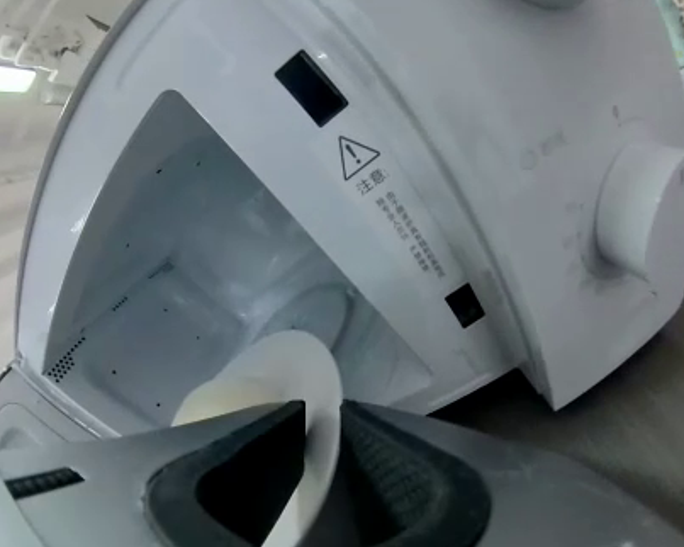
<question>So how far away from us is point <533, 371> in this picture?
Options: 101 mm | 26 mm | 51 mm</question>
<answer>101 mm</answer>
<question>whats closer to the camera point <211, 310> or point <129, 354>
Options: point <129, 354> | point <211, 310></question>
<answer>point <129, 354></answer>
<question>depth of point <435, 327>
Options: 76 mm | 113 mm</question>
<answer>113 mm</answer>
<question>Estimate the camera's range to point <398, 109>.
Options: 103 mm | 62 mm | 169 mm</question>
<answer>62 mm</answer>
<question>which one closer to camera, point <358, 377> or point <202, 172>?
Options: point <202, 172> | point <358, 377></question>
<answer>point <358, 377></answer>
